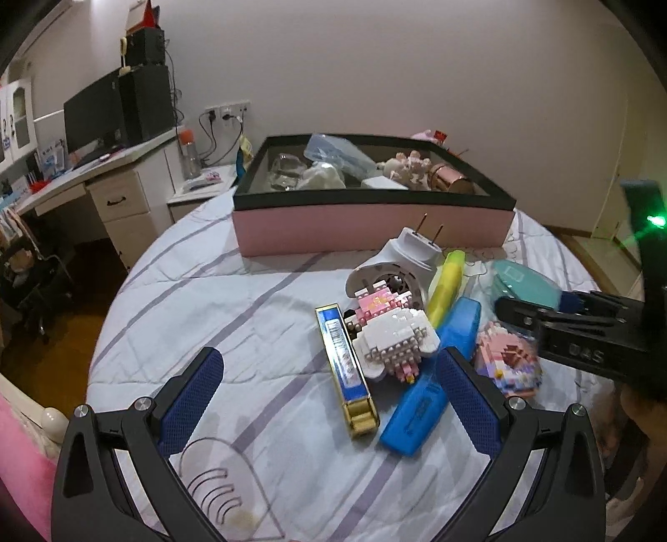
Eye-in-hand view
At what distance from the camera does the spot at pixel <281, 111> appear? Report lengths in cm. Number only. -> 108.3
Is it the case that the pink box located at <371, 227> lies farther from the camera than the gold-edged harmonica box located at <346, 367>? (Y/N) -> Y
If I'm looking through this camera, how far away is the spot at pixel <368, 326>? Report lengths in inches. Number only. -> 5.2
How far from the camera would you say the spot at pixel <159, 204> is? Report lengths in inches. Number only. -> 35.2
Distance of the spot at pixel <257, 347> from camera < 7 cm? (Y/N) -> N
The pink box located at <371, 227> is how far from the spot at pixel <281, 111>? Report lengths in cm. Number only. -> 119.2
